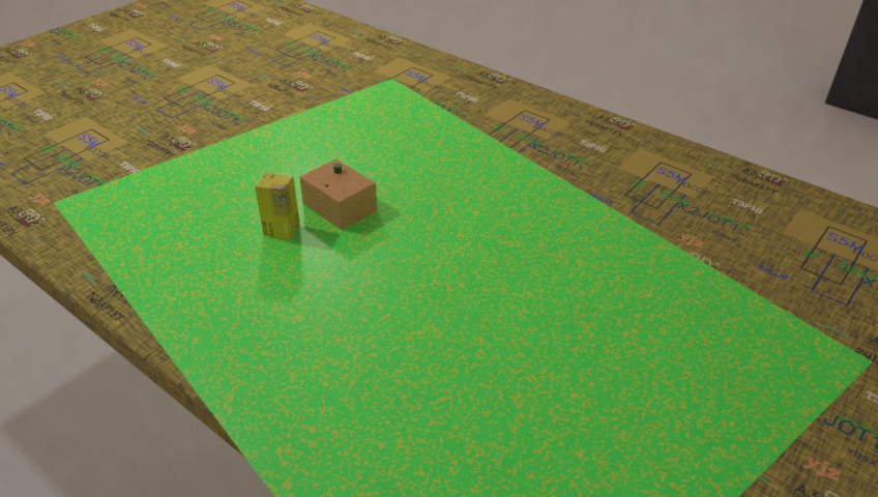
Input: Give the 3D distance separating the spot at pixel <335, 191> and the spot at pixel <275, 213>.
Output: 6.2 centimetres
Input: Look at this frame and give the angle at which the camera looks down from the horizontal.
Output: 39°
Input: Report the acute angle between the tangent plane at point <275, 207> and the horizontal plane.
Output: 90°
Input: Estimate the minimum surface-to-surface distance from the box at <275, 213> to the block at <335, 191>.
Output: 2.4 centimetres
